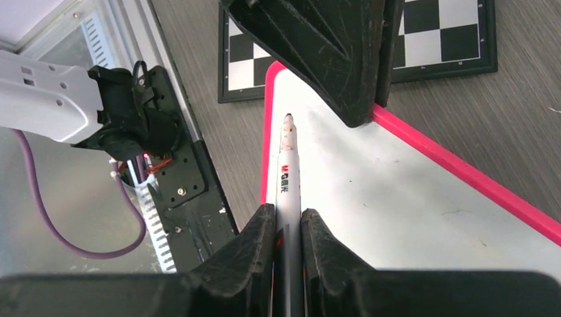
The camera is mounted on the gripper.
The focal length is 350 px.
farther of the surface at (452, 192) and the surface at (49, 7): The surface at (49, 7).
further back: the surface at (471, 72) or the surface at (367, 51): The surface at (471, 72).
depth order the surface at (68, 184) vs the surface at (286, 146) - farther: The surface at (68, 184).
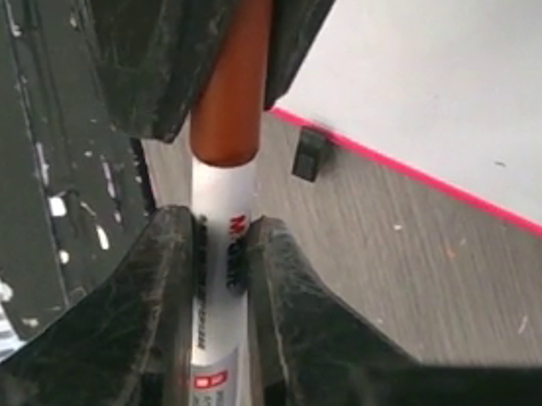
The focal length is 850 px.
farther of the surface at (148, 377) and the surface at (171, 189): The surface at (171, 189).
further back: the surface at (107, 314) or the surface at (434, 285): The surface at (434, 285).
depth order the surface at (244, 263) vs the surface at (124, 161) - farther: The surface at (124, 161).
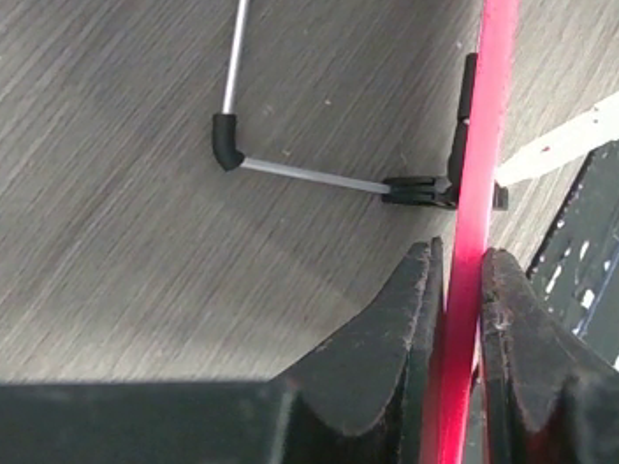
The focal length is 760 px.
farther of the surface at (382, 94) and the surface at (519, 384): The surface at (382, 94).
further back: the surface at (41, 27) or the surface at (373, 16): The surface at (373, 16).
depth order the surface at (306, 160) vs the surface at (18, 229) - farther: The surface at (306, 160).
